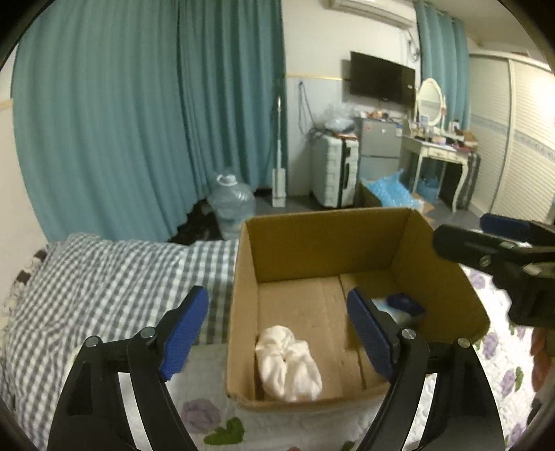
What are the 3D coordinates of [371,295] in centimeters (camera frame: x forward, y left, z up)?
(26.3, -13.0, -8.5)

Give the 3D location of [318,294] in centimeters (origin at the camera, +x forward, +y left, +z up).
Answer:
(27.6, -5.7, -8.2)

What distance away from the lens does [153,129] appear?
1092 millimetres

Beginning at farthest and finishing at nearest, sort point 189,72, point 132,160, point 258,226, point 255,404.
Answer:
point 189,72 → point 132,160 → point 258,226 → point 255,404

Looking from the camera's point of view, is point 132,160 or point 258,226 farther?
point 132,160

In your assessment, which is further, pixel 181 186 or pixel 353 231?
pixel 181 186

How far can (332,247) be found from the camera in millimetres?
263

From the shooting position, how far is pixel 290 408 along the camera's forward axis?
0.101 m

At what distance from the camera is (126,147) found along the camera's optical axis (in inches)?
33.05

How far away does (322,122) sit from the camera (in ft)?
5.533

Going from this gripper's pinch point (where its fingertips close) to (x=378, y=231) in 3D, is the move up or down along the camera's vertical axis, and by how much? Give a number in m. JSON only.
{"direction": "up", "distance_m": 0.037}

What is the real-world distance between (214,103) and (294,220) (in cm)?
182.9

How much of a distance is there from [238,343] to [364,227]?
194mm

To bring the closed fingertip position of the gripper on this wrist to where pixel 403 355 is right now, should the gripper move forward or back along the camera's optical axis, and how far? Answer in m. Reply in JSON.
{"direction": "back", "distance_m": 0.073}

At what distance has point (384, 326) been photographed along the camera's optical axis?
0.072 meters

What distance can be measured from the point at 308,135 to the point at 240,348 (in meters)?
1.908

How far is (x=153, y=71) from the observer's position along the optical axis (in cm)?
93.0

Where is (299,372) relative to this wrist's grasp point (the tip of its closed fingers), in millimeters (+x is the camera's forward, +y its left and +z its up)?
(33, -21, -91)

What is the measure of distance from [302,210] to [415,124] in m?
1.423

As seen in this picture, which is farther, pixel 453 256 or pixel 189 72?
pixel 189 72

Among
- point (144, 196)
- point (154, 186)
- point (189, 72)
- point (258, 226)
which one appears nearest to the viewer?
point (258, 226)

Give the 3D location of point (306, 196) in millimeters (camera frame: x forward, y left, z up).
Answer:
(2055, -302, 360)

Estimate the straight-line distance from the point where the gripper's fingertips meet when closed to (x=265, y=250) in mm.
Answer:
129

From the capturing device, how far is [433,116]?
1524 millimetres

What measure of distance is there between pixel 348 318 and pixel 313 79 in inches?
74.84

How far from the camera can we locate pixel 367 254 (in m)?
0.274

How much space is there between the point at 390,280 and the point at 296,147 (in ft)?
5.758
